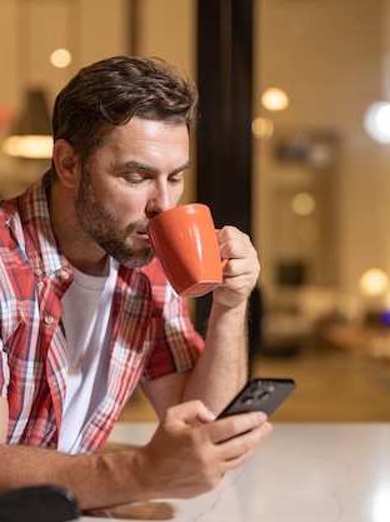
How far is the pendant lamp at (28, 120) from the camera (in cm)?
371.5
